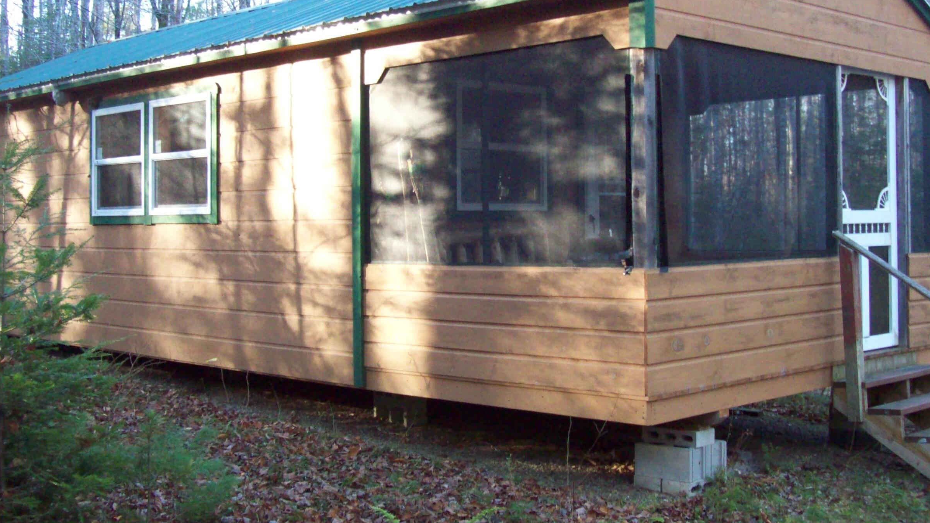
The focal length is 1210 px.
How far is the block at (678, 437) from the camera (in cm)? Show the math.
Edges: (641, 437), (715, 438)
Real span ≈ 44.3 cm
Span in pixels = √((715 − 641)² + (438 − 437)²) = 74 px
Distance from the camera = focal length × real span ÷ span in pixels = 1210 × 44.3 ÷ 74 = 724.4 cm
